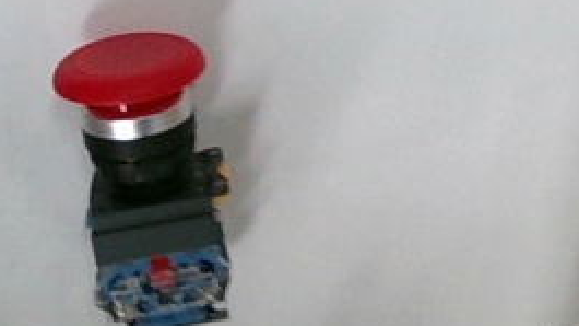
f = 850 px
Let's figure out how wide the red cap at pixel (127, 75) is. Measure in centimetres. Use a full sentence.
The span of the red cap at pixel (127, 75) from edge to edge is 3.5 cm.
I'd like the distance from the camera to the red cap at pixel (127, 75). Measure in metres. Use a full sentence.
The estimated depth of the red cap at pixel (127, 75) from the camera is 0.204 m.
